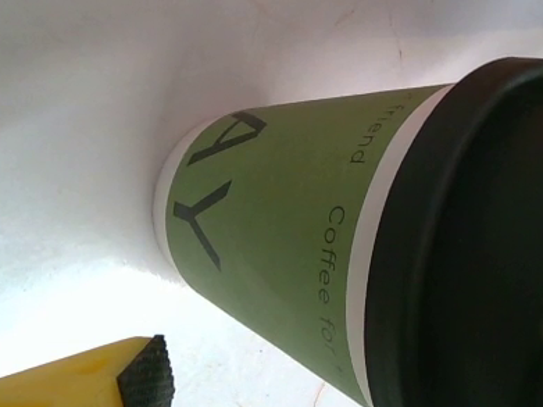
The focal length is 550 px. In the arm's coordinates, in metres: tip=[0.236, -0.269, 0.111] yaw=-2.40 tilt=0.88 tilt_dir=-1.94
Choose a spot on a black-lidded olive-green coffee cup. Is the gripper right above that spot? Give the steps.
Black-lidded olive-green coffee cup: at (295, 231)
Going straight down, the gripper lands at: (344, 363)
Gap right in the picture ≈ 0.005 m (measured in the arm's xy plane; from this camera angle, the point appears left of the landing spot)
Gap up in the picture ≈ 0.020 m
Picture right, in the arm's axes = (cos(yaw), sin(yaw)) = (cos(-2.40), sin(-2.40)) = (-0.737, -0.675)
Picture up, in the arm's axes = (-sin(yaw), cos(yaw)) = (0.675, -0.737)
Move = gap right * picture right + gap up * picture up = 0.005 * (-0.737, -0.675) + 0.020 * (0.675, -0.737) = (0.010, -0.018) m
Target = tip + move = (0.236, -0.269) + (0.010, -0.018) = (0.246, -0.287) m
Length of the move = sqrt(0.010^2 + (-0.018)^2) = 0.021 m
Lined up (within 0.02 m)? 0.021 >= 0.02, so no
